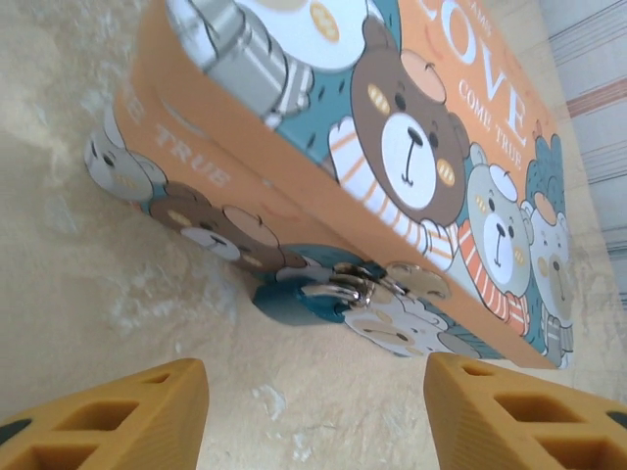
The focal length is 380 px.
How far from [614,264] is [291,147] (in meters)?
0.669

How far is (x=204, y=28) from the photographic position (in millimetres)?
62

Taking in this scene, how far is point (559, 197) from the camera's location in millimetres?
171

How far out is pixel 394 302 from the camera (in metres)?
0.124

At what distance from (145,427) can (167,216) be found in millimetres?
69

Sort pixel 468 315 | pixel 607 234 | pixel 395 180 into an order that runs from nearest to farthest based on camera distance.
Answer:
pixel 395 180
pixel 468 315
pixel 607 234

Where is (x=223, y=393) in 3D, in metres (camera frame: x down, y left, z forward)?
(0.054, 0.029, 0.127)

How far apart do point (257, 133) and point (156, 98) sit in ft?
0.070

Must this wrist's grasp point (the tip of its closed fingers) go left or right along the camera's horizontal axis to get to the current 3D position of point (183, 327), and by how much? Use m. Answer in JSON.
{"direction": "left", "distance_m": 0.042}

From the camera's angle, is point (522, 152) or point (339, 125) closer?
point (339, 125)

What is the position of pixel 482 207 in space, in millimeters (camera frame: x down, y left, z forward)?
(-8, -53, 117)

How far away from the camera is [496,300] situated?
0.361ft

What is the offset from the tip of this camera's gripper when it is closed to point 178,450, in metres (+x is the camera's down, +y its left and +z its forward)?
(0.010, 0.027, -0.017)

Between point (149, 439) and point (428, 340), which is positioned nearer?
point (149, 439)

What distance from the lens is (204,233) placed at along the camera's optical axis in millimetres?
121

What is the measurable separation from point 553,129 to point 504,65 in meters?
0.051

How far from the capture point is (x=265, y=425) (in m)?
0.135

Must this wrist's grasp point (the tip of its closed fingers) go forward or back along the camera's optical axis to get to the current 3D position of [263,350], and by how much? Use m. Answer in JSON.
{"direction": "forward", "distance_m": 0.047}

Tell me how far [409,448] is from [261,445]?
0.279 feet

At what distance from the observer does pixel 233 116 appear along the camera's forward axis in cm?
6.8

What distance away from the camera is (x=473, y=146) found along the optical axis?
0.122 metres

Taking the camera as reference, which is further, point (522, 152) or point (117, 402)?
point (522, 152)

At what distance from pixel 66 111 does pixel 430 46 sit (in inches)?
4.43

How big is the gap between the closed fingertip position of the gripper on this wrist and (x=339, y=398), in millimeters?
75

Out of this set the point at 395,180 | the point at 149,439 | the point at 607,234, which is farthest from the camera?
the point at 607,234

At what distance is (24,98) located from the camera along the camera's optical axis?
0.353 ft

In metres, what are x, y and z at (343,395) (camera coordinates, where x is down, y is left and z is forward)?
(0.069, -0.014, 0.161)
